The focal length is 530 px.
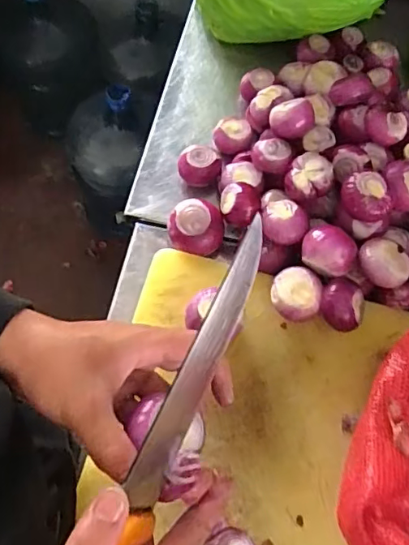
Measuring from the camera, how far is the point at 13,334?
14.11 inches

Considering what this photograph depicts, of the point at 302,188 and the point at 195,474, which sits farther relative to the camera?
the point at 302,188

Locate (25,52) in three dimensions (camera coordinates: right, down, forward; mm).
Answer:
(-421, -520, 1173)

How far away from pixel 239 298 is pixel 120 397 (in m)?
0.15

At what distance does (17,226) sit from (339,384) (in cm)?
107.4

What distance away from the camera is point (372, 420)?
482mm

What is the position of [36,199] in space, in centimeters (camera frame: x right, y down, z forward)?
(-44.9, -20.2, 140.4)

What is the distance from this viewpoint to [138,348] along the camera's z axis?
378 mm

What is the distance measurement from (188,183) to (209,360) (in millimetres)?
321

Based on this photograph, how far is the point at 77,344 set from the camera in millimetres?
367

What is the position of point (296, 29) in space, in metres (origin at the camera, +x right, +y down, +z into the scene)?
(0.120, -0.317, 0.640)

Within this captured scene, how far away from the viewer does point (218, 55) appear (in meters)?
0.69

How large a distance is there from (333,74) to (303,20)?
82 mm

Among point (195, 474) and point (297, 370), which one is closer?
point (195, 474)

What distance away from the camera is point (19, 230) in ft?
4.51

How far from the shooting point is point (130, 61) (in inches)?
46.50

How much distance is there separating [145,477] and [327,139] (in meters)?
0.39

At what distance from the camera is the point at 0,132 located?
4.263ft

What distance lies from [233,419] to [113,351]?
0.20 meters

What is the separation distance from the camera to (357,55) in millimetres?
654

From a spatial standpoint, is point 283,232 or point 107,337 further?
point 283,232
